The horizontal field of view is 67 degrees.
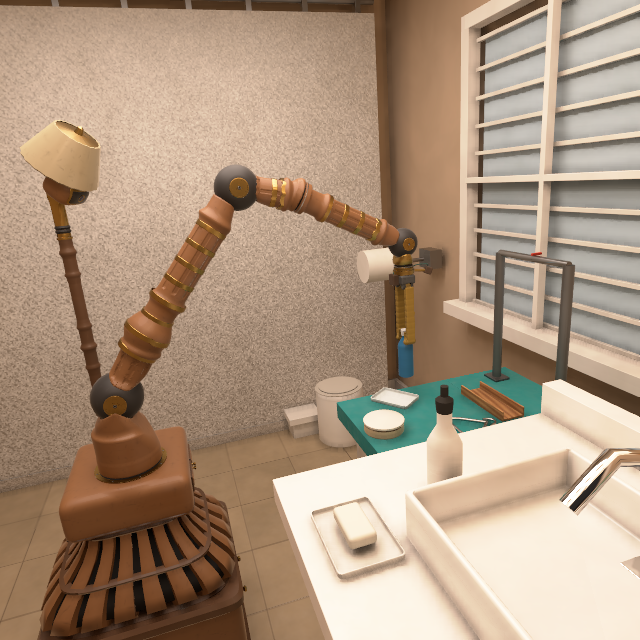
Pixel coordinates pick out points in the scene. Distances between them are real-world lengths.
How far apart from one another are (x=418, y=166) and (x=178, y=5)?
1.510 metres

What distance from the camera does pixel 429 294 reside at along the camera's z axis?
2815 mm

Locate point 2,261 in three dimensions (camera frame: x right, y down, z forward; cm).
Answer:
(-155.5, -28.7, 235.8)

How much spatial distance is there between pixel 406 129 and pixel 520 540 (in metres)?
2.429

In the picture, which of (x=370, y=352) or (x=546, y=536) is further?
(x=370, y=352)

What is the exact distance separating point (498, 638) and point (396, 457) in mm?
535

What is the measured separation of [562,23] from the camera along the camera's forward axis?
162.1 centimetres

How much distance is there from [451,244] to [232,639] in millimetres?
1968

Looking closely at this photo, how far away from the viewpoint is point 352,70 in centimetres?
263.5

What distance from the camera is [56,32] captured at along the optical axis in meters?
2.198

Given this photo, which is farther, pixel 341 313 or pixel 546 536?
pixel 341 313

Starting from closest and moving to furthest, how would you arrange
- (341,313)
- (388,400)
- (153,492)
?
1. (153,492)
2. (388,400)
3. (341,313)

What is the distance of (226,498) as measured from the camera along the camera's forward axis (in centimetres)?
242.5

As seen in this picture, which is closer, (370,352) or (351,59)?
(351,59)

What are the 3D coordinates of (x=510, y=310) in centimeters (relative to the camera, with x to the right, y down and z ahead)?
(82.7, -4.1, 209.0)

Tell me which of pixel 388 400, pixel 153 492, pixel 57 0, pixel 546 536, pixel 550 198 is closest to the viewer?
pixel 546 536

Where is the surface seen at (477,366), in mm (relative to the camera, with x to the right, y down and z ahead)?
(804, 237, 2457)

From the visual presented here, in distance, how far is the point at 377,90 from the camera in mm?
2903

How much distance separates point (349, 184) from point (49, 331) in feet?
5.941

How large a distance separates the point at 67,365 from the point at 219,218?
171.9 cm

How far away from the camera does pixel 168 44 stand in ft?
7.687

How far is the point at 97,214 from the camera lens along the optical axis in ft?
7.981

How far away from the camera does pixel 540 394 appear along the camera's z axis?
161.2 cm
